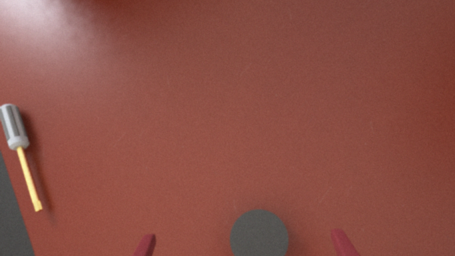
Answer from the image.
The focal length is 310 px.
The screwdriver near <19, 145> lies ahead of the gripper tips, along the gripper axis, by 18.4 cm.
Pixel <49, 100> lies ahead of the gripper tips, along the gripper axis, by 23.1 cm.
In the gripper's forward direction, the gap from the tips to the cap near <259, 239> measures 9.5 cm.
From the hand's current position, the screwdriver near <19, 145> is to the left.
Measured left/right from the fingertips, the cap near <259, 239> sits 1.7 cm right.
Pixel <49, 100> is positioned to the gripper's left.
Looking through the wrist camera, the vertical separation between the gripper's forward line and the cap near <259, 239> is 9.0 cm down.
The up/down offset of pixel <49, 100> from the tool axis, in the gripper's own frame, is 0.4 cm up.
